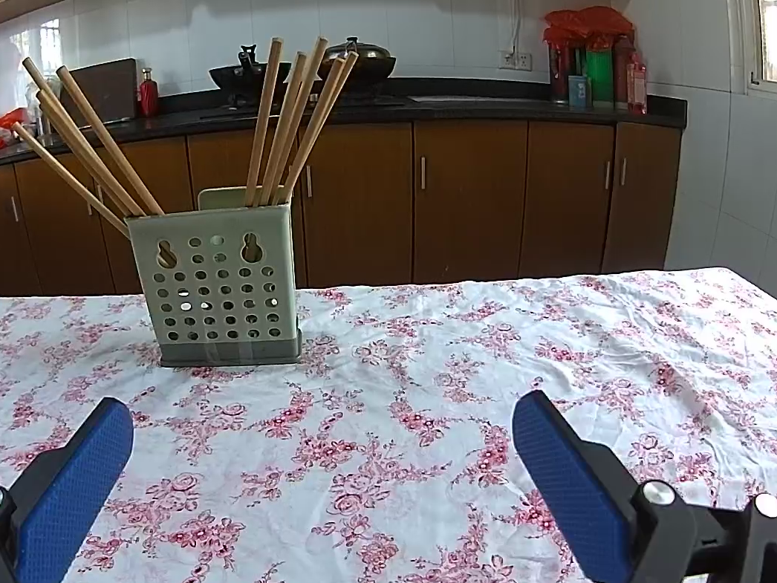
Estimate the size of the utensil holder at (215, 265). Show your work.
True size: about 15.0 cm
Edge pixels: (207, 190), (221, 364)
Apparent size = sqrt((221 - 207)^2 + (364 - 190)^2) = 175 px
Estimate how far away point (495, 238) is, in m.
1.54
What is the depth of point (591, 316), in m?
0.42
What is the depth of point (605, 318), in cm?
41.4
